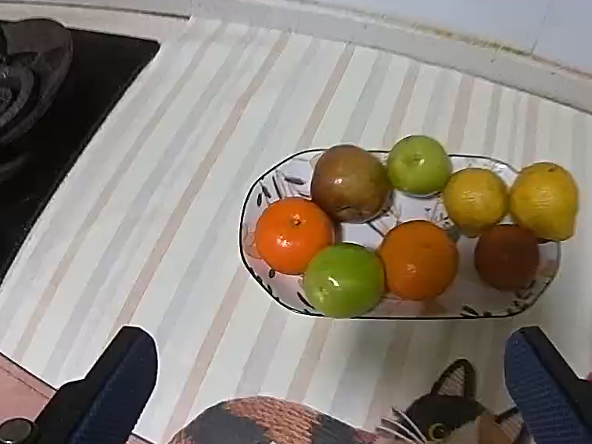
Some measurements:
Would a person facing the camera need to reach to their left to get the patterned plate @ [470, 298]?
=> yes
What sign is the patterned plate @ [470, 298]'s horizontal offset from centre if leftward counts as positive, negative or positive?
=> negative
